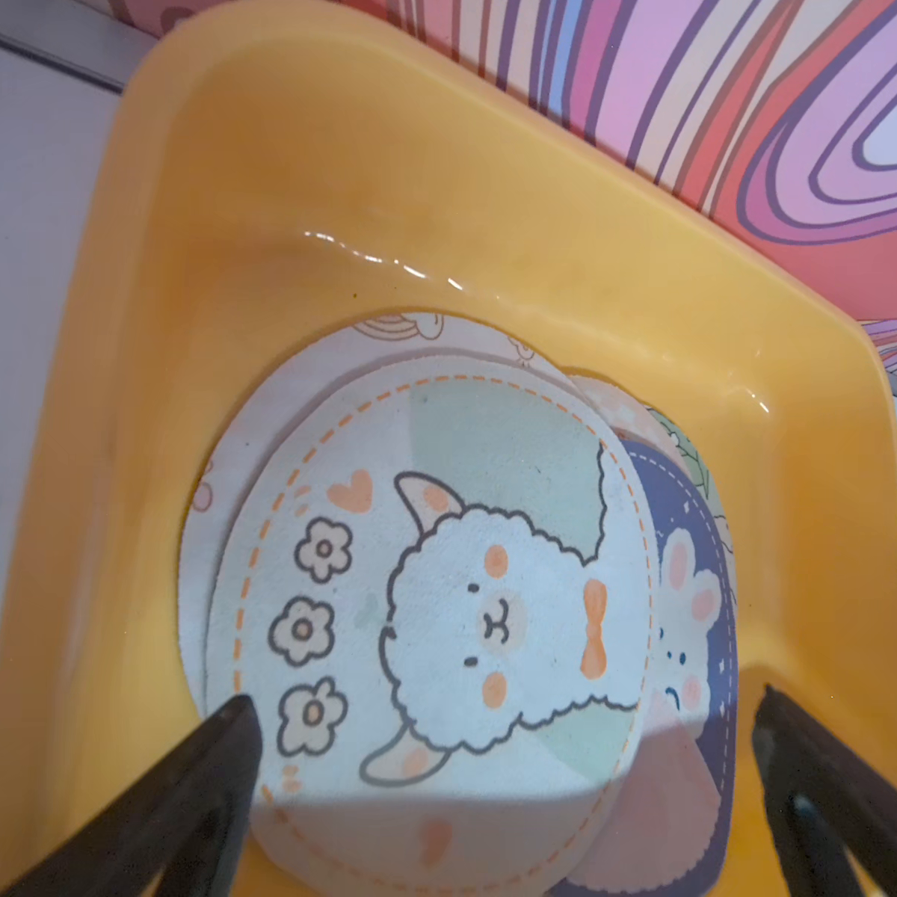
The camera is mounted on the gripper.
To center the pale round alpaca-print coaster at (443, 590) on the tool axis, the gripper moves 19mm left and 34mm down.
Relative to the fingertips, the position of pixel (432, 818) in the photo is lower.
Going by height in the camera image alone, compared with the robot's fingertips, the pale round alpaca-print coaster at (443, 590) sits higher.
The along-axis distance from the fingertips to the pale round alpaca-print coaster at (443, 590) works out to 72mm.
